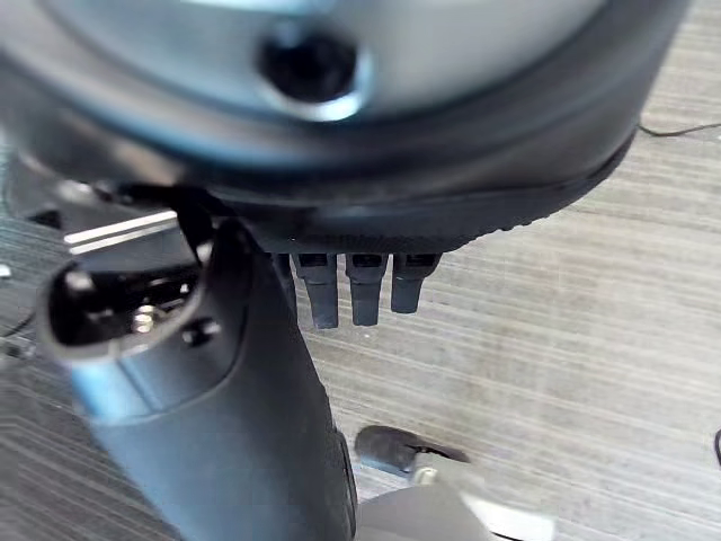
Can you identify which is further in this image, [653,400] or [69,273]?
[653,400]

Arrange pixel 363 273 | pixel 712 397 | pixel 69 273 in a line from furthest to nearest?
1. pixel 712 397
2. pixel 363 273
3. pixel 69 273

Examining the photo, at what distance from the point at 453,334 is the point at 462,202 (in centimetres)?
56.2

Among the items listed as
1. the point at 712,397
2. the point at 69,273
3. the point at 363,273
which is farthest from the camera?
the point at 712,397

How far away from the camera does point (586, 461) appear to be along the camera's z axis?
20.61 inches

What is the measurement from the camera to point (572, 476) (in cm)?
52.3

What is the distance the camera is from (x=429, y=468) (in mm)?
559

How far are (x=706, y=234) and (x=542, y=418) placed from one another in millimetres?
412

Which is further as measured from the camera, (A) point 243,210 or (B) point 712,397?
(B) point 712,397

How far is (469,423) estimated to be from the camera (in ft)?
1.85

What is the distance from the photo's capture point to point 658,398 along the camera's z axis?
0.52m

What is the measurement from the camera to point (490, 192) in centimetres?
6.5

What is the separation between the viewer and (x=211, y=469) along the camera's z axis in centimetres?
5.6

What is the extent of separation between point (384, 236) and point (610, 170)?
49 mm

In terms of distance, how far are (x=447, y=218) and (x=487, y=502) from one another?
61.8 cm

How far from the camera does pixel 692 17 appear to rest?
64.0cm

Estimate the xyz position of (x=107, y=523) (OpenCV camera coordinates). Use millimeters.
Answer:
(-484, 462, 649)

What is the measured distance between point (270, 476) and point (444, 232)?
0.06m

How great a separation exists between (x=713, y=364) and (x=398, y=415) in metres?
0.50

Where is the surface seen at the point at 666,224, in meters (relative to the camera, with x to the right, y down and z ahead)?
(0.521, -0.099, 0.572)

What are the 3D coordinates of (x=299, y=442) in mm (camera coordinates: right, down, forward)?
(-12, 33, 70)

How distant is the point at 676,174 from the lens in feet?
1.92

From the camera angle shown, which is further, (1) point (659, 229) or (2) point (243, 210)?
(1) point (659, 229)
